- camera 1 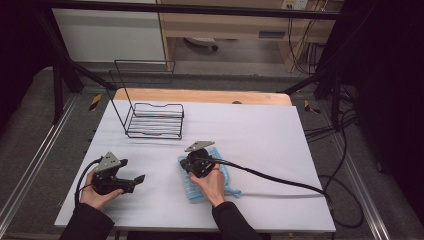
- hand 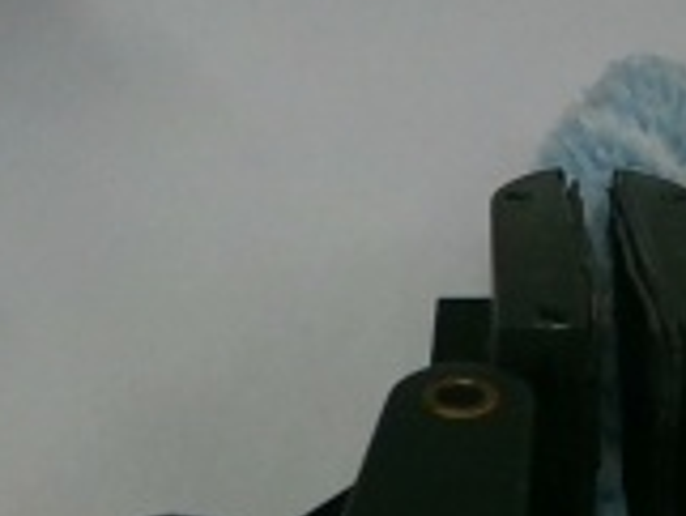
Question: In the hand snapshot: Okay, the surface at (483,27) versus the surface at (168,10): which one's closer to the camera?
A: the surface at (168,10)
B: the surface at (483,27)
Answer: B: the surface at (483,27)

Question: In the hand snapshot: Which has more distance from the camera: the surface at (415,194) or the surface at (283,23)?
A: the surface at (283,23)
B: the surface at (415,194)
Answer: A: the surface at (283,23)

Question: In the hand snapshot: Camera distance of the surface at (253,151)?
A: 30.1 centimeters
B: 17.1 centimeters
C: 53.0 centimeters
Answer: B: 17.1 centimeters

